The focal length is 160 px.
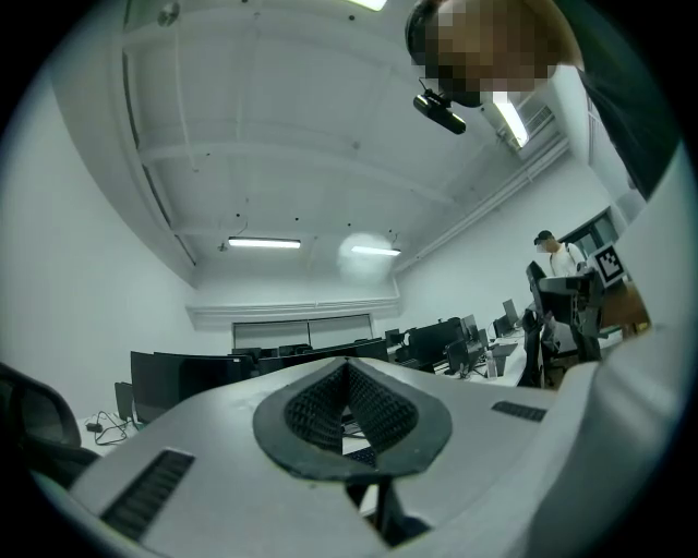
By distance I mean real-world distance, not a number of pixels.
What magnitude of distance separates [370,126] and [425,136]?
2.755 ft

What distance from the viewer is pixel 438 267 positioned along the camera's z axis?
12.065 ft

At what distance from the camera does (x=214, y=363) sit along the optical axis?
587mm

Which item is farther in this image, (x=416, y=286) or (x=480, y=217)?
(x=416, y=286)

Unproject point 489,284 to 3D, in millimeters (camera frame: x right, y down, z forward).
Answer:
(2753, 137, 2648)

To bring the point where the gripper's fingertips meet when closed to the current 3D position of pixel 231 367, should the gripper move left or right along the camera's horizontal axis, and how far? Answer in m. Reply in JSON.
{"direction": "left", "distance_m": 0.535}

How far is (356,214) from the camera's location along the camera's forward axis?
3065mm

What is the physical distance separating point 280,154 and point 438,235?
139.09 inches

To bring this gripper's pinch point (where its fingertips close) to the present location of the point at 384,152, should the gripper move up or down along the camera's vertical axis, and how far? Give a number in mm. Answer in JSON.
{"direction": "up", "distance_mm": 1853}

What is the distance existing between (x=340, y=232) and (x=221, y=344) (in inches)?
142.45

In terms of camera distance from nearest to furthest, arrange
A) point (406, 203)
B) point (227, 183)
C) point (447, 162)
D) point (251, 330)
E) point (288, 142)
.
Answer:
1. point (288, 142)
2. point (227, 183)
3. point (447, 162)
4. point (406, 203)
5. point (251, 330)

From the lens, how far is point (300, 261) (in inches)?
159.96

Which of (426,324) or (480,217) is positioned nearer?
(480,217)

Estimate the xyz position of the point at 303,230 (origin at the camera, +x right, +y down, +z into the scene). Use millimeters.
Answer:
(-886, -943, 3124)

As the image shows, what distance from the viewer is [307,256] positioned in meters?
3.94

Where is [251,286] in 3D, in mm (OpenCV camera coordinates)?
(-2214, 185, 3434)

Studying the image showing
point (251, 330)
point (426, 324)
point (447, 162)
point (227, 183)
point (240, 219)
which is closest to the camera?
point (227, 183)

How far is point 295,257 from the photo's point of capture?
390.3 cm

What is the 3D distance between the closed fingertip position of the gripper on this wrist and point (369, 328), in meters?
4.74

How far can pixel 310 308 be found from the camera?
3.62 metres

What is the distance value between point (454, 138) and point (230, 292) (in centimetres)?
507.6

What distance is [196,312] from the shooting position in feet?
8.71

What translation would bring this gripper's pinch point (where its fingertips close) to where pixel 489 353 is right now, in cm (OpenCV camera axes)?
(91.7, 44.6, 72.0)

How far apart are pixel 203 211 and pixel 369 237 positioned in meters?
3.37

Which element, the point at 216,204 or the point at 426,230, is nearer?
the point at 216,204

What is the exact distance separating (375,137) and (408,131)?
46.7cm

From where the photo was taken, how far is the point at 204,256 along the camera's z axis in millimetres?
3083
